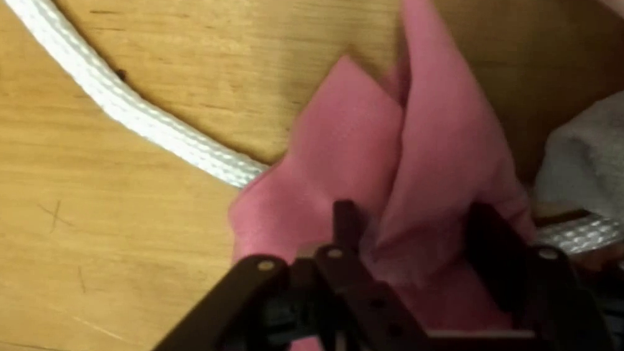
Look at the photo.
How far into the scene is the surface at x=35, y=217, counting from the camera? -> About 8.9 in
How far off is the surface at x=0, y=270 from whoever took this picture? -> About 9.7 in
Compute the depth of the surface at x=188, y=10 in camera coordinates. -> About 6.8 in
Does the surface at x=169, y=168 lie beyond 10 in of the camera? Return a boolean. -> False
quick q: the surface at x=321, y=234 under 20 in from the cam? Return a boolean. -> True
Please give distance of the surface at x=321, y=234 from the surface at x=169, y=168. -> About 3.2 in
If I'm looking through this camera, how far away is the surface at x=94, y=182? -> About 8.4 in
